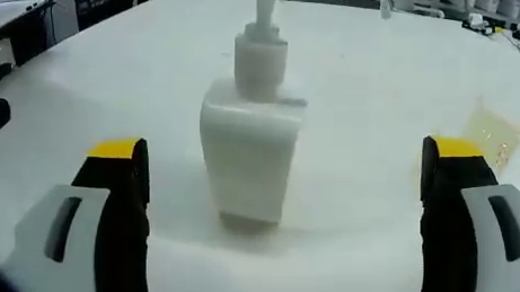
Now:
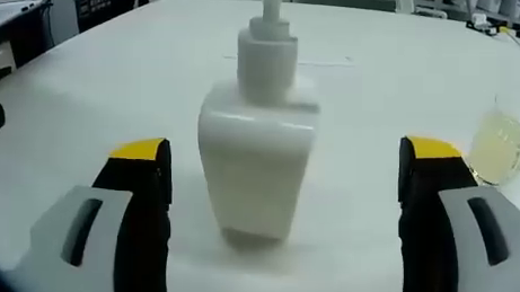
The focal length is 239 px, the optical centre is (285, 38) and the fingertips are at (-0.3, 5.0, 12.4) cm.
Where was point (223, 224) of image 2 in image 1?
[221, 208]
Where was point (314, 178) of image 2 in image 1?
[306, 168]
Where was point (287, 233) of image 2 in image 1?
[279, 218]
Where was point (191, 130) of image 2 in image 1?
[193, 122]
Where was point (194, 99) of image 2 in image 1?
[195, 95]
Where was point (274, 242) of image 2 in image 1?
[270, 226]
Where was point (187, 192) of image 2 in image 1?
[188, 178]
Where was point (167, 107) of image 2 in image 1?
[168, 103]
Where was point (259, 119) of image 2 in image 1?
[253, 112]
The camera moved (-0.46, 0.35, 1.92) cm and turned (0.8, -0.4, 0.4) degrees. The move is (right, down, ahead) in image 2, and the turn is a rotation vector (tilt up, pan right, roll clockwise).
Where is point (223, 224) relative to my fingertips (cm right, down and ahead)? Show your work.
Match in image 1: (221, 208)
Lens distortion: too large to triangulate
Depth by eye ≈ 13.1 cm
Right of the camera ≈ -4.5 cm
Down from the camera ≈ 13.7 cm
Offset = (right, down, depth) − fingertips = (-4.5, 13.7, 13.1) − (-0.3, 5.0, 12.4) = (-4.2, 8.7, 0.7) cm
Is that point where the fingertips would close? no
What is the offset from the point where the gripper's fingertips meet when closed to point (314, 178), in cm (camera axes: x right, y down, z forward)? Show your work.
Match in image 1: (306, 168)
Lens distortion: too large to triangulate
Depth by eye ≈ 20.5 cm
Right of the camera ≈ 2.8 cm
Down from the camera ≈ 13.8 cm
Offset = (right, down, depth) − fingertips = (2.8, 13.8, 20.5) − (-0.3, 5.0, 12.4) = (3.1, 8.8, 8.1) cm
Is that point where the fingertips would close? no
